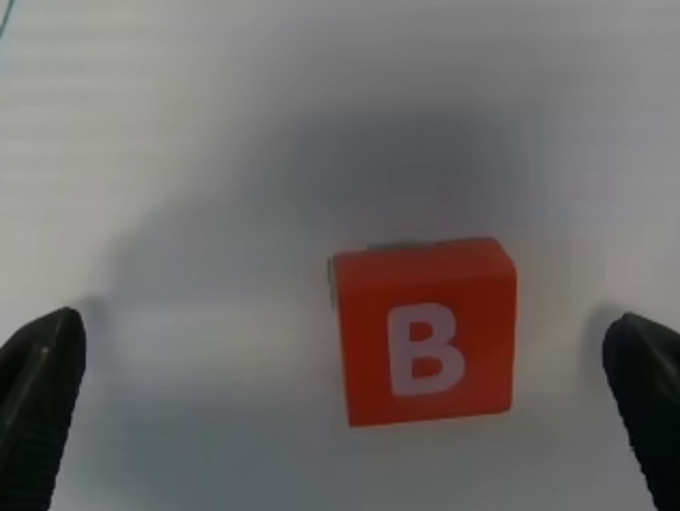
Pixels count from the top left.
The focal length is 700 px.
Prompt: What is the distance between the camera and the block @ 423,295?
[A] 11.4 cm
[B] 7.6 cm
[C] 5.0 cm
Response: [A]

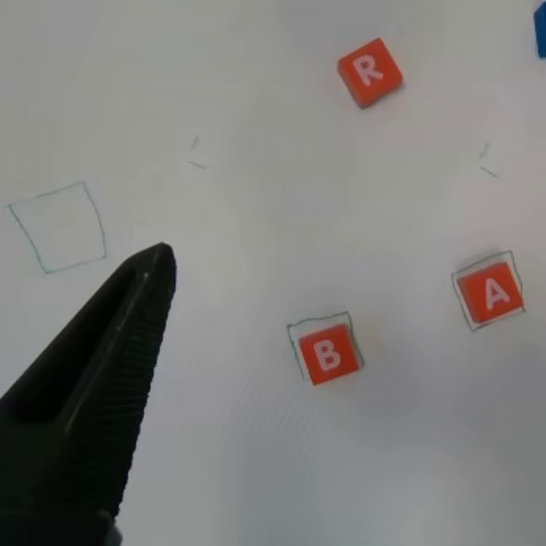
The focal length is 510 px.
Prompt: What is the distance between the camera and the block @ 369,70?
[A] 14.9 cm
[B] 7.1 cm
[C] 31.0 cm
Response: [C]

